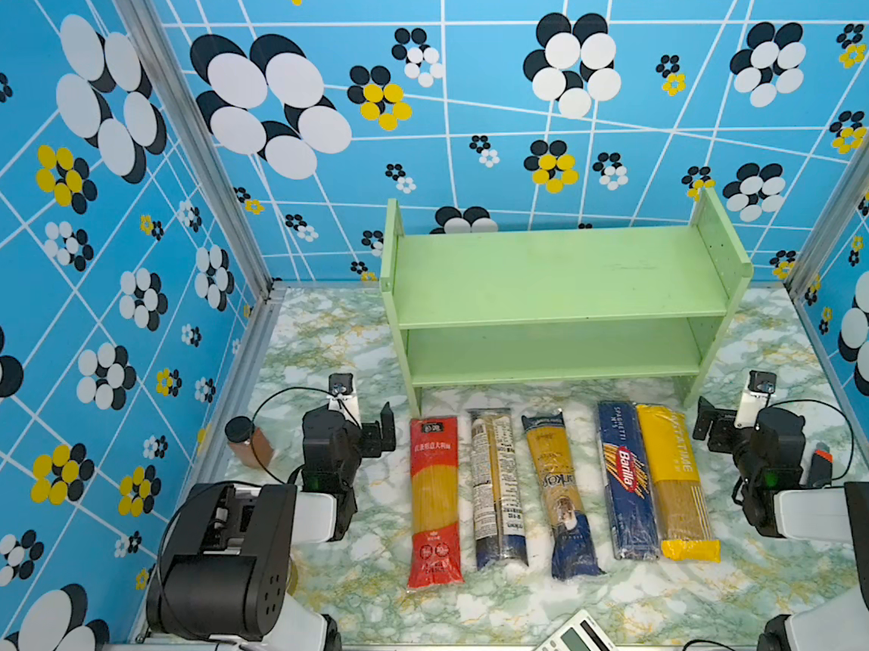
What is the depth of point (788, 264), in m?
1.224
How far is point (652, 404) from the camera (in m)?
1.006
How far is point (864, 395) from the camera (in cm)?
104.5
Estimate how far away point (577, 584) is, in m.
0.830
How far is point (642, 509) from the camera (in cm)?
86.7
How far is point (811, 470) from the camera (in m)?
0.942
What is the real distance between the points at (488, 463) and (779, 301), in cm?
73.8
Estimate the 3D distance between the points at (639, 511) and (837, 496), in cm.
33.3
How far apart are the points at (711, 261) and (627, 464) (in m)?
0.353
